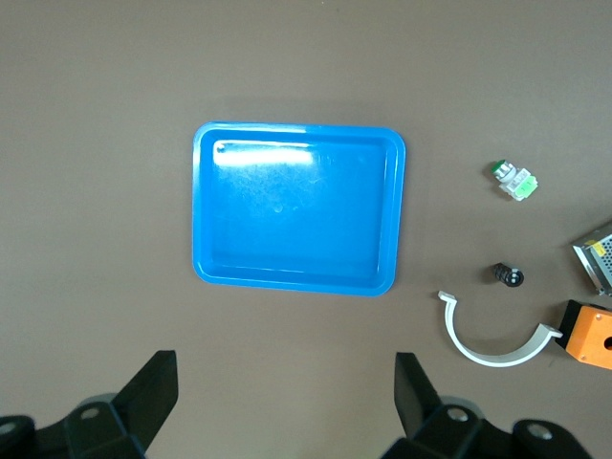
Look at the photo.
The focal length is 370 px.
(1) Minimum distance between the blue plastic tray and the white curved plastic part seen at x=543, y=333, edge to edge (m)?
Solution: 0.074
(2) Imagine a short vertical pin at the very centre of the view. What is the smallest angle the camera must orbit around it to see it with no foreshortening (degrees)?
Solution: 80
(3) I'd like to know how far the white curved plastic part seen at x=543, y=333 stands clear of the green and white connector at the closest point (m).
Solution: 0.173
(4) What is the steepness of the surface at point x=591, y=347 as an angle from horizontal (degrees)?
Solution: 3
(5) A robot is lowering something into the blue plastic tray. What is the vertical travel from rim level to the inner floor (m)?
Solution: 0.028
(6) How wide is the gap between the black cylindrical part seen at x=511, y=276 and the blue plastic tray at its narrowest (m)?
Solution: 0.155
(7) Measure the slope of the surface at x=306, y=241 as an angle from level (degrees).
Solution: 1
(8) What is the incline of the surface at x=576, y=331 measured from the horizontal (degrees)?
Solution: 81
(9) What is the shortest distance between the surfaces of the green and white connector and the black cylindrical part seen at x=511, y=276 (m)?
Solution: 0.101
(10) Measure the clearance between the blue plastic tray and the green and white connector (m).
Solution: 0.135
